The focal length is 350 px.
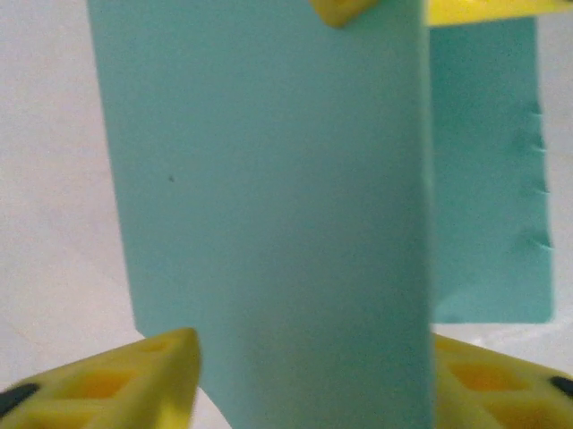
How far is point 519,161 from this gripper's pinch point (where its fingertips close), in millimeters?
151

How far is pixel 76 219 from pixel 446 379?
28.2cm

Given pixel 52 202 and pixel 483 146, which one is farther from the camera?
pixel 52 202

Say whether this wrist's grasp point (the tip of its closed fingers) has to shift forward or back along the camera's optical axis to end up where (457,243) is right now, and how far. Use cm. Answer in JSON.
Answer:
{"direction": "forward", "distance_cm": 9.2}

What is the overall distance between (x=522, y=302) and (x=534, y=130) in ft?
0.285

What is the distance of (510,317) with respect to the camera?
182 millimetres

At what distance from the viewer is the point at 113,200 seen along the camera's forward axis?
0.256 metres

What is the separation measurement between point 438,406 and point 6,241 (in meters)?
0.354

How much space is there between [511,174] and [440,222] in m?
0.041

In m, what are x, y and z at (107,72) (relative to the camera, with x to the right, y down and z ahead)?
(-0.121, -0.095, 0.235)

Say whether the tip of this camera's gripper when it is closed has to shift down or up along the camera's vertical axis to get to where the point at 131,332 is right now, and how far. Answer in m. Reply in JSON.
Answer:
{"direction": "down", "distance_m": 0.055}

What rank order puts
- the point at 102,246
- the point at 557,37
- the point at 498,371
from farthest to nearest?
1. the point at 102,246
2. the point at 557,37
3. the point at 498,371

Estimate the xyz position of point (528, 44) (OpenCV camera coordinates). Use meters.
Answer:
(0.115, -0.081, 0.166)

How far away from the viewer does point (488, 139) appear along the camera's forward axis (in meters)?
0.176

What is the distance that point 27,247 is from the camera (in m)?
0.290

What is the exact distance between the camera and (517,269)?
0.178 metres

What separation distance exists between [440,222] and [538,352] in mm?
82

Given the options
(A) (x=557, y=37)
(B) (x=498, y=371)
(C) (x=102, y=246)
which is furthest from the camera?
(C) (x=102, y=246)

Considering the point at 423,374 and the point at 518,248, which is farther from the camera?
the point at 518,248

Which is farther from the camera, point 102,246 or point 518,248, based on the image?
point 102,246

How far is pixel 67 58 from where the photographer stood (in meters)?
0.254

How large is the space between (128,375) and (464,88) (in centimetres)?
18.8

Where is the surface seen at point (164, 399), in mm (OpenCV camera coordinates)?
(-25, 38, 71)

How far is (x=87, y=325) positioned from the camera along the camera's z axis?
278 mm

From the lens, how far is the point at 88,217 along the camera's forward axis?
26.5 centimetres

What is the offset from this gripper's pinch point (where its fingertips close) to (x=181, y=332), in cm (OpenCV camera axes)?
(-2.8, -0.6, -0.7)

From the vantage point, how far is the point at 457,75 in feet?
0.582
